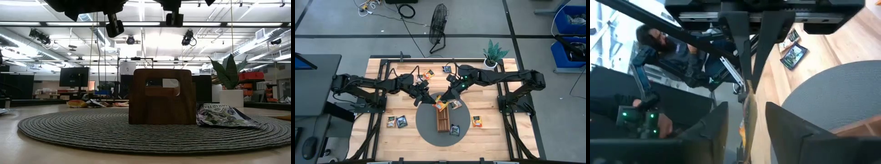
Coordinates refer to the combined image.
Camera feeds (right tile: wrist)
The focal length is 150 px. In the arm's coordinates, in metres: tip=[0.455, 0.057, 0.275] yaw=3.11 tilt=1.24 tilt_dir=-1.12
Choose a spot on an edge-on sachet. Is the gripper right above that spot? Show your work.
Edge-on sachet: at (746, 120)
Spot straight below the gripper: (876, 153)
Gap right in the picture ≈ -0.019 m
Gap up in the picture ≈ -0.001 m
Picture right, in the arm's axes = (cos(yaw), sin(yaw)) = (cos(3.11), sin(3.11)) = (-1.000, 0.032)
Picture up, in the arm's axes = (-sin(yaw), cos(yaw)) = (-0.032, -1.000)
Move = gap right · picture right + gap up · picture up = -0.019 · (-1.000, 0.032) + (-0.001) · (-0.032, -1.000) = (0.019, 0.000) m
New position = tip + move = (0.455, 0.057) + (0.019, 0.000) = (0.474, 0.057) m
Length of the move = √(0.019² + 0.000²) = 0.019 m
Lined up (within 0.02 m)? 0.019 < 0.02, so yes
